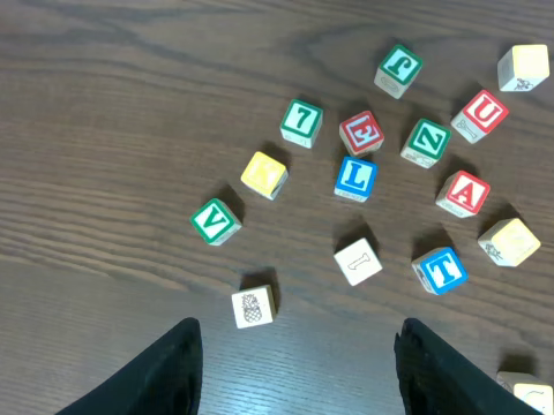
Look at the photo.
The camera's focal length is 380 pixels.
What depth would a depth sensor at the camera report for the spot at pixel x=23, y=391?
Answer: 35.7 centimeters.
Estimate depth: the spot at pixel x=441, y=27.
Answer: 36.0 centimeters.
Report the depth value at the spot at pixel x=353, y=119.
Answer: 32.6 centimeters.
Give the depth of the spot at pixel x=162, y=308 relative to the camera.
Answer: 35.4 centimeters.
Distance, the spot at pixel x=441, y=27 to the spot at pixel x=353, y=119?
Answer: 14.3 centimeters.
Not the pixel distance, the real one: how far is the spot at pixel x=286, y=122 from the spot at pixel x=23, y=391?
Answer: 34.8 centimeters.
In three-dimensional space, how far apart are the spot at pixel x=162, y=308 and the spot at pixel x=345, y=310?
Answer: 16.9 centimeters.
